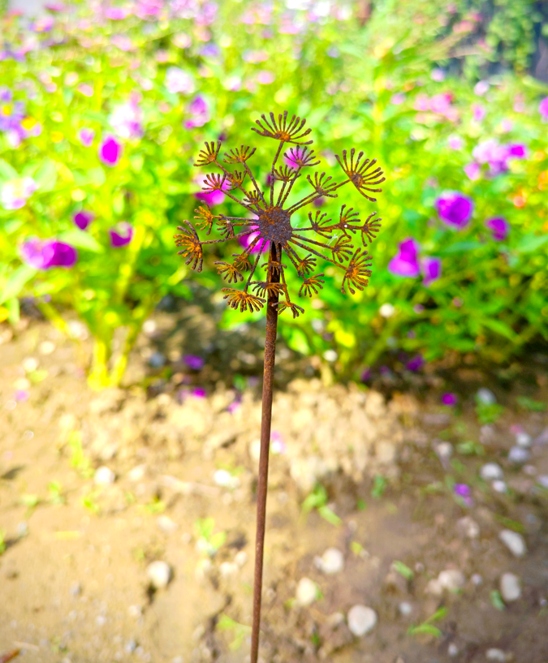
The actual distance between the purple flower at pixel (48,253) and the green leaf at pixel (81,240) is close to 3.8 centimeters.
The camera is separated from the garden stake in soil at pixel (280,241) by 47.8 centimeters.
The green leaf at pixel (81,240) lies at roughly 80.8 centimeters from the camera.
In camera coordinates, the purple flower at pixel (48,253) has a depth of 80.7 centimeters.
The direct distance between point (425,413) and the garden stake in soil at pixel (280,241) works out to 62.6 centimeters.
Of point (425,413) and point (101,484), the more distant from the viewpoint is point (425,413).
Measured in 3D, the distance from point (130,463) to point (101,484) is 4.4 centimeters.
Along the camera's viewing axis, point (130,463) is 93.0 centimeters out.
